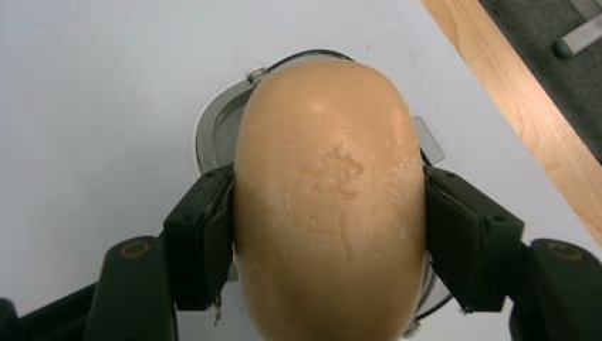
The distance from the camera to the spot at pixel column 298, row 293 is 2.9 in.
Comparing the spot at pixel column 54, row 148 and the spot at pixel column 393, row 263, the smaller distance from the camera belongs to the spot at pixel column 393, row 263.
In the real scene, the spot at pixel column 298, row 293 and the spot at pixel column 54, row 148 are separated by 6.5 in, point to point.
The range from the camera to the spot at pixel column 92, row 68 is 6.9 in.
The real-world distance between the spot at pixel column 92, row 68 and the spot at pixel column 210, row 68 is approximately 2.6 in.
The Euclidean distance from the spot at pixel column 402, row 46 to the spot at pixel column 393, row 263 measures 6.8 in.
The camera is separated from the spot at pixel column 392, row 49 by 7.9 in.
